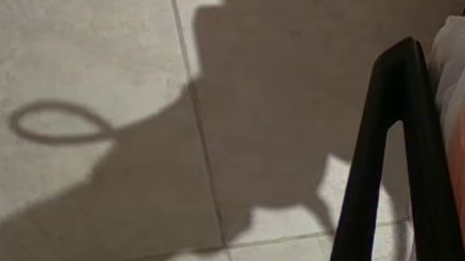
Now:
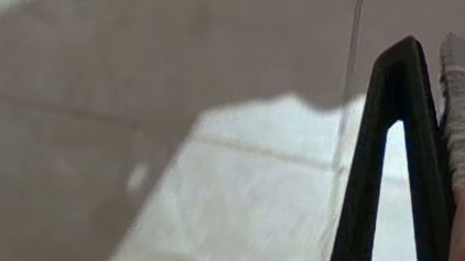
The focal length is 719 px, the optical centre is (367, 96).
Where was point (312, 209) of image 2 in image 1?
out of view
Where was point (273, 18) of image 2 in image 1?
[147, 156]
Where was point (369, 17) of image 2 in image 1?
[209, 133]
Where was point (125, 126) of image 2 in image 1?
out of view
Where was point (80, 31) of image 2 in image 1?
[15, 214]
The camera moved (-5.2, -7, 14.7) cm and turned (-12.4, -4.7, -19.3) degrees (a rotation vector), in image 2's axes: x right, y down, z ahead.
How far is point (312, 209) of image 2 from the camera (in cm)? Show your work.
Match in image 1: out of view, so can't triangulate
Depth ≈ 37.5 cm
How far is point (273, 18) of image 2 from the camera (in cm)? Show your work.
Match in image 1: (147, 156)
Lens distortion: small
With the camera's turn undone = (147, 156) rotated by (12.4, 4.7, 19.3) degrees = (225, -63)
Shift in y = -63 − 18 = -81 px
Pixels from centre = -63 − 96 = -159 px
Depth = (focal length × move down − pixels from centre × move ahead) ÷ shift = (719 × (-7) − (-159) × 14.7) ÷ (-81) = (-5033 − (-2337.3)) ÷ (-81) = -2695.7 ÷ (-81) = 33.3 cm
